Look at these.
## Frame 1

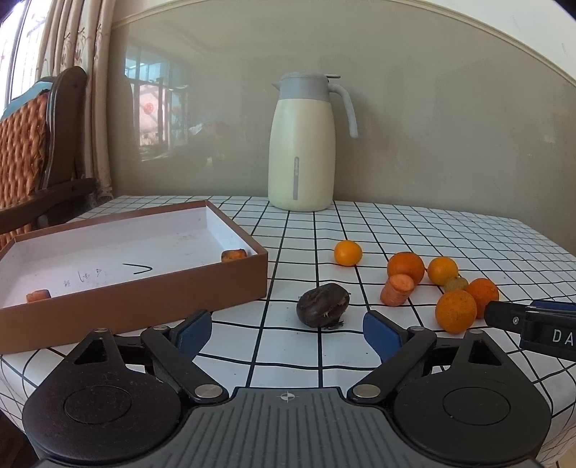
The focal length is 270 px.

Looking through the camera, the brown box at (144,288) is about 18 cm away.
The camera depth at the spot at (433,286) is 27 cm.
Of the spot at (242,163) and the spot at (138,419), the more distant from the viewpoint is the spot at (242,163).
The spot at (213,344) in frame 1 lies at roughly 19 cm from the camera.
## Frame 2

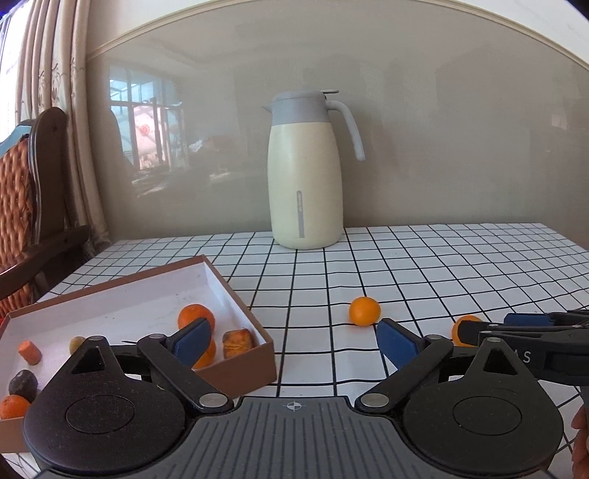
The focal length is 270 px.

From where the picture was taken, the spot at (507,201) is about 53 cm away.
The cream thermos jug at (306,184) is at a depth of 43 cm.
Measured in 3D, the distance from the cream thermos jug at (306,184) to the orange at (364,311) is 24 cm.
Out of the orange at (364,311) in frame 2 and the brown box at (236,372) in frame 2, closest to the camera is the brown box.
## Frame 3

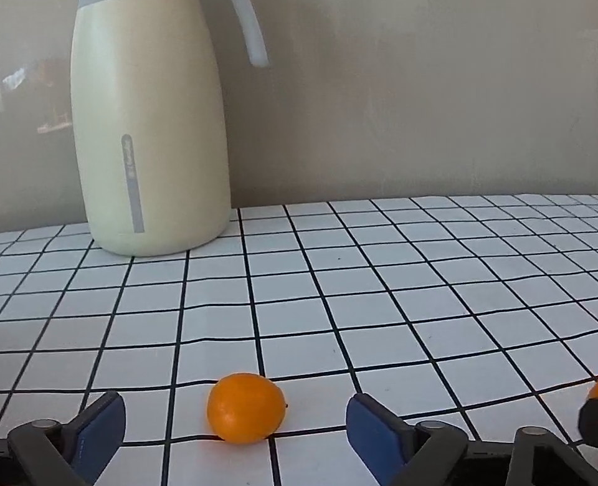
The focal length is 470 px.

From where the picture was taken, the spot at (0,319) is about 28 cm away.
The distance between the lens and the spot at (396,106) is 50 cm.
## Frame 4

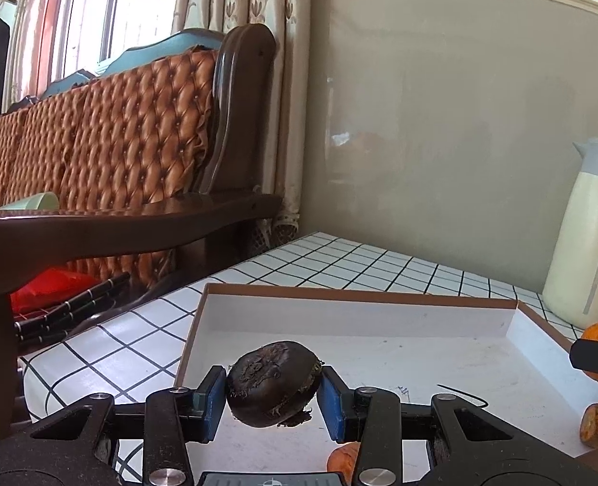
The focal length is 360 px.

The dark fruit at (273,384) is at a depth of 12 cm.
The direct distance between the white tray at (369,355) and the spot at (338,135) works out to 49 cm.
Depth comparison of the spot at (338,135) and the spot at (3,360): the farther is the spot at (338,135).
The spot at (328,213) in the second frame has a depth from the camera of 46 cm.
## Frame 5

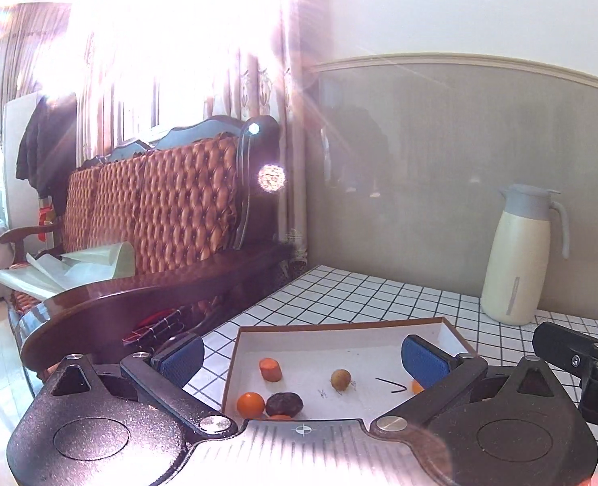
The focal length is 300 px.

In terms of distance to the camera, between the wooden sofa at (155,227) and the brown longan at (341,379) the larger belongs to the wooden sofa.
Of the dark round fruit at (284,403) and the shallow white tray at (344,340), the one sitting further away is the shallow white tray.
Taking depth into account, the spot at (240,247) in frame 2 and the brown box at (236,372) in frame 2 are 34 cm apart.
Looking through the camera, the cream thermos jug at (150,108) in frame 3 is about 33 cm away.
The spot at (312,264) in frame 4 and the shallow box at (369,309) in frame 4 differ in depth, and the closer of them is the shallow box at (369,309) in frame 4.
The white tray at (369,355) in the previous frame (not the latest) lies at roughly 29 cm from the camera.
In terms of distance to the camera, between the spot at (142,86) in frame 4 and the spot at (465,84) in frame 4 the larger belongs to the spot at (142,86) in frame 4.
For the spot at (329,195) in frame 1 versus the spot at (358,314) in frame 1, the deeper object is the spot at (329,195) in frame 1.
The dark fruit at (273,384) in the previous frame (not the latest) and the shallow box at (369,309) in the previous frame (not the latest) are 21 cm apart.
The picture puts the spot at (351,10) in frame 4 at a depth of 61 cm.
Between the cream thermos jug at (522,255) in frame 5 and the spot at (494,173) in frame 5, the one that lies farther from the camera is the spot at (494,173) in frame 5.
